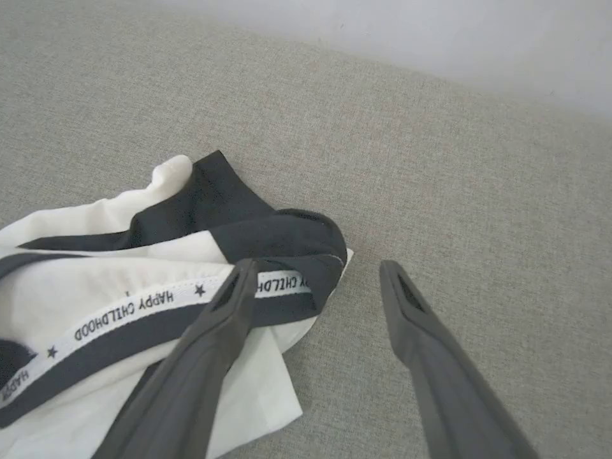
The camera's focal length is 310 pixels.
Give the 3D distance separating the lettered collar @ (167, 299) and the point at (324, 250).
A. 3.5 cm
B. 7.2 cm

B.

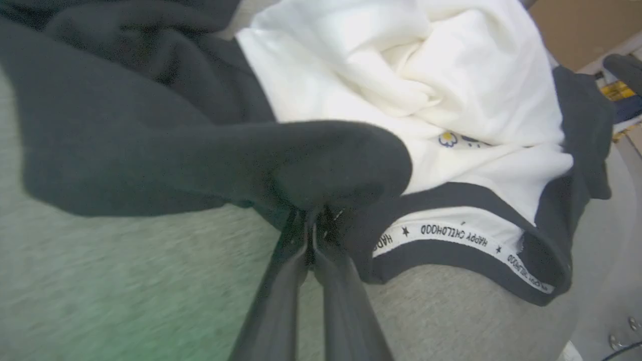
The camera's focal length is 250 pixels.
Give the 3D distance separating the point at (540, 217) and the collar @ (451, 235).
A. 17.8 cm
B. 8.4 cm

B.

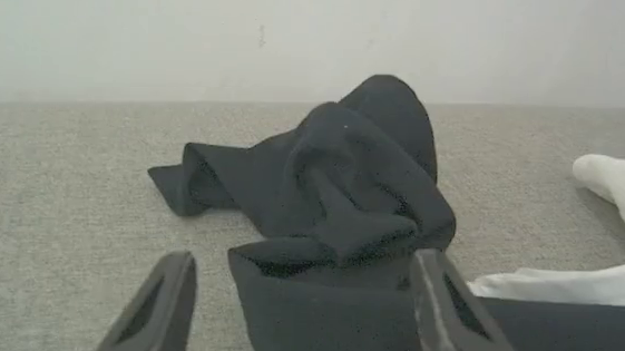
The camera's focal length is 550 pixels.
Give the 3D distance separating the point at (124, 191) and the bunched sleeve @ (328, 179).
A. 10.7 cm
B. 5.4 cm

A.

